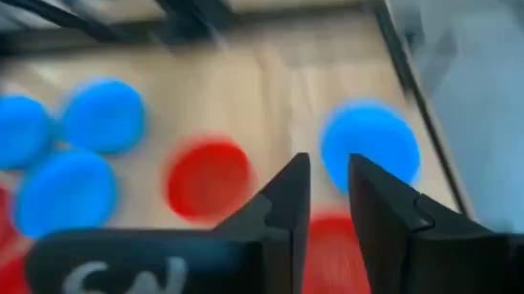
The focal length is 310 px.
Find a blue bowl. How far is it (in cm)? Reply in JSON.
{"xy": [367, 130], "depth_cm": 49.2}
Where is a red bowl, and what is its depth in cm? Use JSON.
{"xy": [210, 179], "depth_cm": 50.4}
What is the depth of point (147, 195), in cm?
49.9
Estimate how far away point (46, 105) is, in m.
0.587
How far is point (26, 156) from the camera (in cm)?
50.1
